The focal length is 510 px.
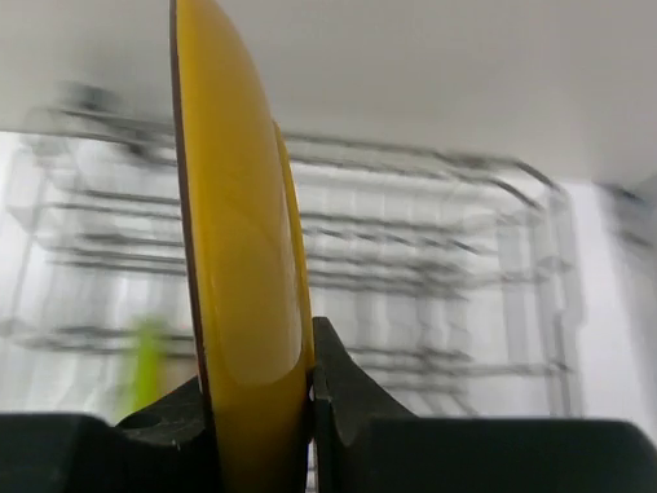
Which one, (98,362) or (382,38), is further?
(98,362)

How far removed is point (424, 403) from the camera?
1.484 ft

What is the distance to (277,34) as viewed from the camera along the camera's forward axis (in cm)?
37.1

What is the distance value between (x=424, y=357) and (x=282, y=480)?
0.399m

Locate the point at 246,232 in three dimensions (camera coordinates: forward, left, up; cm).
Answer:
(8.2, 1.3, 0.2)

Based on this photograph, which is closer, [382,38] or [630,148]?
[382,38]

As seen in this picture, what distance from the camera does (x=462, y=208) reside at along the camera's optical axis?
53.4 cm

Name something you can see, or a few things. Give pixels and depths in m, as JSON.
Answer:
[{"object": "yellow plate", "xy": [239, 307], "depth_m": 0.079}]

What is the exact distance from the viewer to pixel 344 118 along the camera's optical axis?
0.462 m

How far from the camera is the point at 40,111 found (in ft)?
1.442

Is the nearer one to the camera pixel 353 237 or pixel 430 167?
pixel 353 237

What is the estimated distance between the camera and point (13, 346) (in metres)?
0.400

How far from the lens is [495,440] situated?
3.3cm

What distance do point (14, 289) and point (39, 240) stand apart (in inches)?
1.85

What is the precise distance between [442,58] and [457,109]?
0.067 meters

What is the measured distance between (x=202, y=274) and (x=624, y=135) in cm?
53.7

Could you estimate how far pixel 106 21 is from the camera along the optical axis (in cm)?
35.4

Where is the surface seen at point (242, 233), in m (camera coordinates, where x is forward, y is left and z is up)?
(0.081, 0.014, 0.002)
